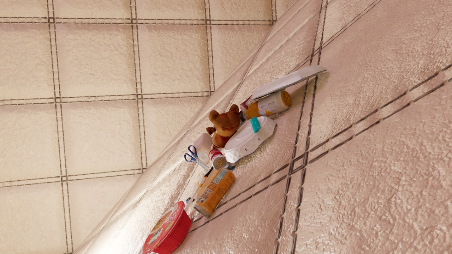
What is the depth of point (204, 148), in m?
1.384
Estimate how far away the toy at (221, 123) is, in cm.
120.5
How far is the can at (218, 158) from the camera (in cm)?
116.9
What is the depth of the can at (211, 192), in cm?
95.9
